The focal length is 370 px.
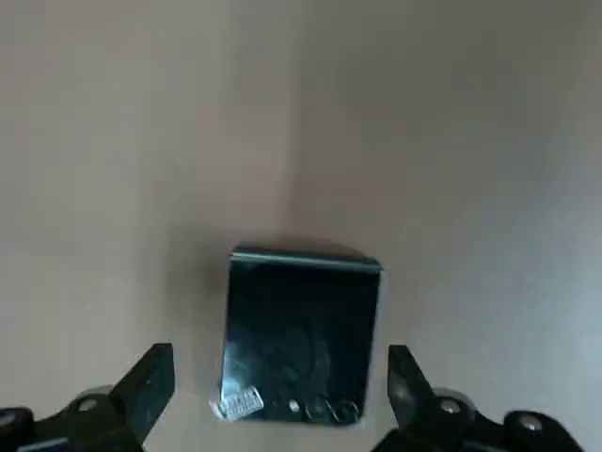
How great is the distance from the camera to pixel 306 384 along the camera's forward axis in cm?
17.8

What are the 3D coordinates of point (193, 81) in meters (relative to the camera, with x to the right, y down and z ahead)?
(-0.051, -0.070, 0.169)

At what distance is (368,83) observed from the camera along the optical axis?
6.71 inches

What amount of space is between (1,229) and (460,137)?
227mm

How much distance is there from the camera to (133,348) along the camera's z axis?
18.4cm

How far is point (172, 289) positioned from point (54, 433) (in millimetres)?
91

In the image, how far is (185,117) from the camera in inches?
6.74

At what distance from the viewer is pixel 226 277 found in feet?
0.594

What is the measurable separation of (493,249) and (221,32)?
16.7 centimetres

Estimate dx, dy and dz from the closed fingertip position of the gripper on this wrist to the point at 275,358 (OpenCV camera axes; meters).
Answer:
(-0.005, 0.011, 0.020)

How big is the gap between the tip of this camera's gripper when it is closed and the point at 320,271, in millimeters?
38

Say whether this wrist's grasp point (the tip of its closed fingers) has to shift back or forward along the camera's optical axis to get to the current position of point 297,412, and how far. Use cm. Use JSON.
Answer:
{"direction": "forward", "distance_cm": 2.2}

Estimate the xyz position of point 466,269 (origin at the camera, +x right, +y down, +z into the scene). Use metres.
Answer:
(0.082, 0.019, 0.182)

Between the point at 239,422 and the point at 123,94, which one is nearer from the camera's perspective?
the point at 123,94

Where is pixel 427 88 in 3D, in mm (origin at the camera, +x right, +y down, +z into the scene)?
(59, -67, 171)

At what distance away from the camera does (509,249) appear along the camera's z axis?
0.181m

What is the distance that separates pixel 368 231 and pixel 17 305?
178 mm

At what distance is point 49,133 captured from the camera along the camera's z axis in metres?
0.171

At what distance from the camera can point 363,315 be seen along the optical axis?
0.172 metres

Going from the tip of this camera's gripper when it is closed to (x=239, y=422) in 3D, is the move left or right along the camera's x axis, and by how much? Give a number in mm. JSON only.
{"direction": "left", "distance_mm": 25}

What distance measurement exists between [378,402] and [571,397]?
0.333 ft

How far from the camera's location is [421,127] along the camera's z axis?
17.3 centimetres

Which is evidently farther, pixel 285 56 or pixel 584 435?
pixel 584 435

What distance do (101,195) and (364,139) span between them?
0.129m
